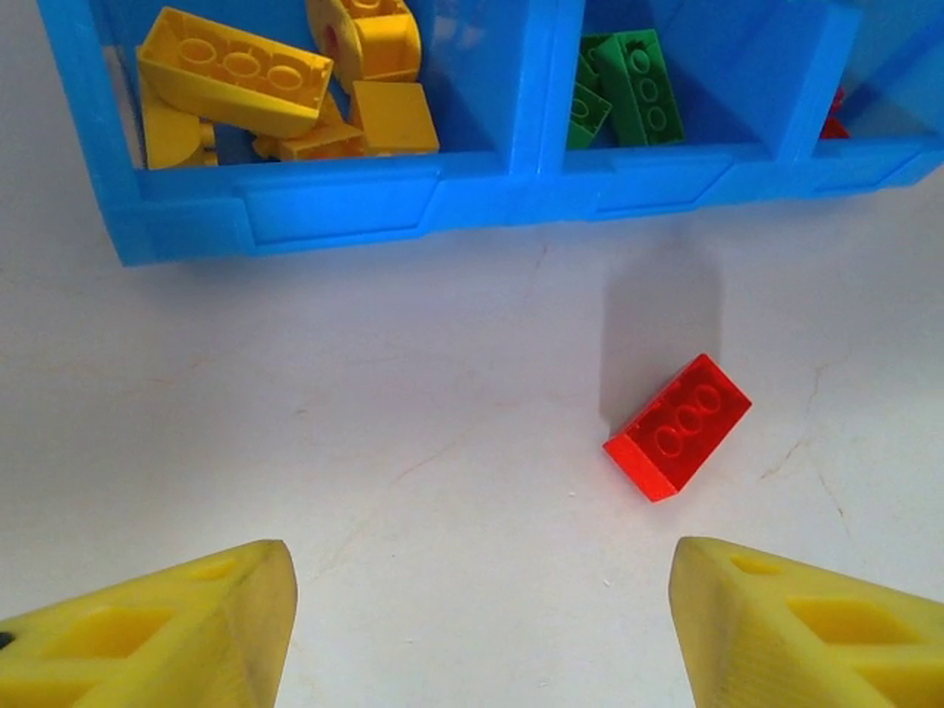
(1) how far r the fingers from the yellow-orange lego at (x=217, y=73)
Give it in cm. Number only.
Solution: 21.0
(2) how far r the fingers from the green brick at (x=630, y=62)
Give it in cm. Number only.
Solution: 30.3
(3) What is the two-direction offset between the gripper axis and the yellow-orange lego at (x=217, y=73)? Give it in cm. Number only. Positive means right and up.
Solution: [-9.9, 7.3]
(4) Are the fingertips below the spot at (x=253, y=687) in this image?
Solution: no
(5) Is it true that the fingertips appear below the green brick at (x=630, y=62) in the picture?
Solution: yes
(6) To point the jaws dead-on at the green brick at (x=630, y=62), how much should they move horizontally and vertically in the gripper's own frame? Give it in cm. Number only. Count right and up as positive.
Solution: [8.2, 7.9]
